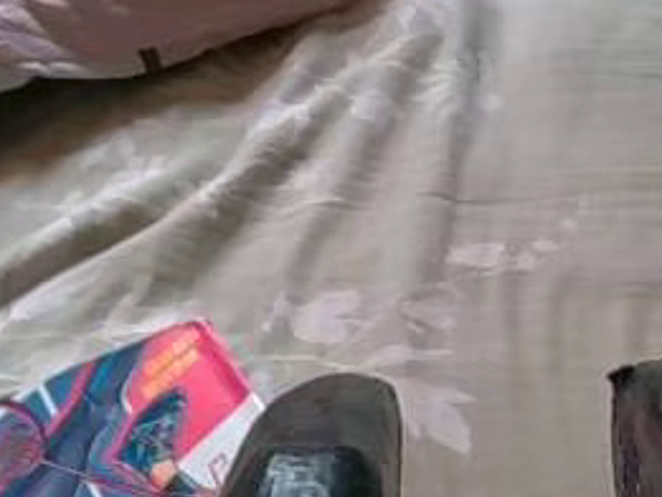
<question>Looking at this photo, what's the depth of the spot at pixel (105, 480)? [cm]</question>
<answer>40.1</answer>
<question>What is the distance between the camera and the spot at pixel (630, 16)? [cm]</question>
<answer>60.1</answer>
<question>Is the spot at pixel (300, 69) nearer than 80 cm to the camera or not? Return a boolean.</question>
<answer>true</answer>
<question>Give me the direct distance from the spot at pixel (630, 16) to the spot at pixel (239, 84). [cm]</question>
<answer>23.2</answer>
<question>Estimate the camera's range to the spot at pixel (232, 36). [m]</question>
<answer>0.592</answer>
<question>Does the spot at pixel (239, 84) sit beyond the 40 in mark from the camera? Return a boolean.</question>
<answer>false</answer>
